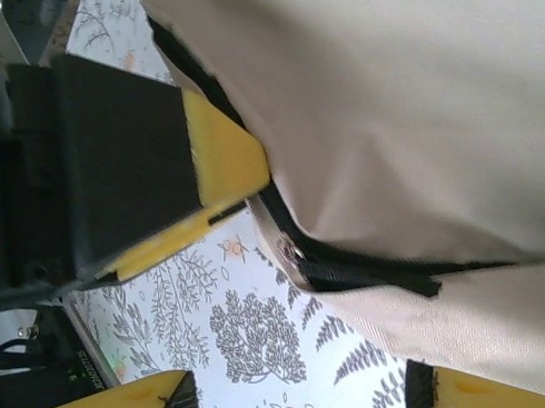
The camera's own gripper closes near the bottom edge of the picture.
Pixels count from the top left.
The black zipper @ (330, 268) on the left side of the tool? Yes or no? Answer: no
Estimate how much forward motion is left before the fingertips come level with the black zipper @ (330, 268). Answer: 5.8 cm
